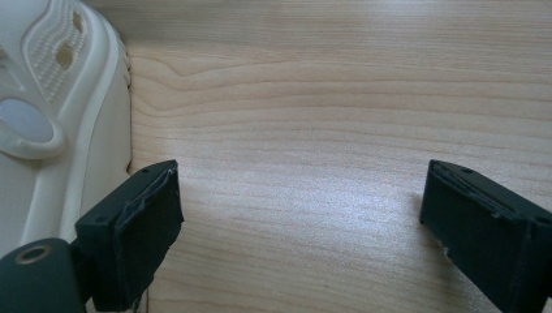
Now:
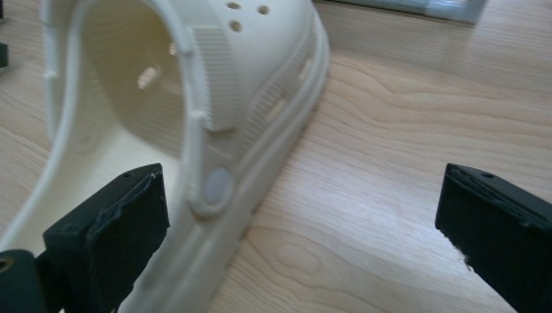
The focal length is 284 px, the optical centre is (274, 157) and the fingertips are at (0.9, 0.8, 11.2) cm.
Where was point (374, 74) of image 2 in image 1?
[166, 60]
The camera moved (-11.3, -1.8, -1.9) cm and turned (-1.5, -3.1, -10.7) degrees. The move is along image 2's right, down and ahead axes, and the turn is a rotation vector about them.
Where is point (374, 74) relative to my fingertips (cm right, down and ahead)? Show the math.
Same point in image 1: (166, 60)
Lens distortion: small
With the camera's turn undone = (166, 60) rotated by (1.5, 3.1, 10.7) degrees = (202, 37)
Shift in x = 202 - 374 = -172 px
Pixels from centre = 202 - 274 = -72 px
Depth = (focal length * move right - pixels from centre * move ahead) / shift = (284 * (-11.3) - (-72) * (-1.9)) / (-172) = (-3209.2 - 136.8) / (-172) = -3346 / (-172) = 19.5 cm
Right of the camera = (x - centre x) * depth / focal length = (374 - 274) * 19.5 / 284 = 6.9 cm
Down from the camera = (y - centre y) * depth / focal length = (74 - 157) * 19.5 / 284 = -5.7 cm
From the fingertips = (right, down, depth) - fingertips = (6.9, -5.7, 19.5) - (0.9, 0.8, 11.2) = (6.0, -6.5, 8.3) cm
Between the fingers? no
